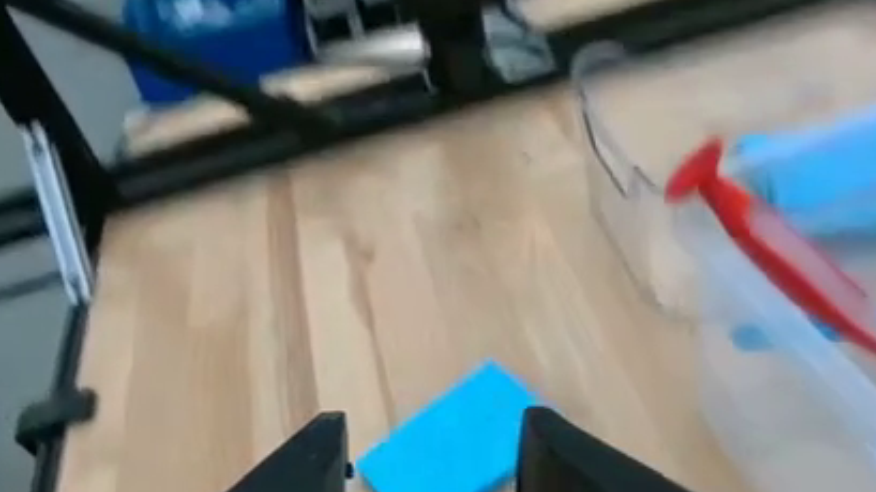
does the tool need to go right to center on the red brush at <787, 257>
(Y/N)
Answer:
Y.
does the tool need to go right to center on the blue sponge at <444, 460>
(Y/N)
Answer:
Y.
remaining gripper advance to the blue sponge at <444, 460> in mm? Roughly is fine.
Answer:
234
What's the approach-axis offset to the red brush from the fingertips in mm? Roughly is fine.
Answer:
166
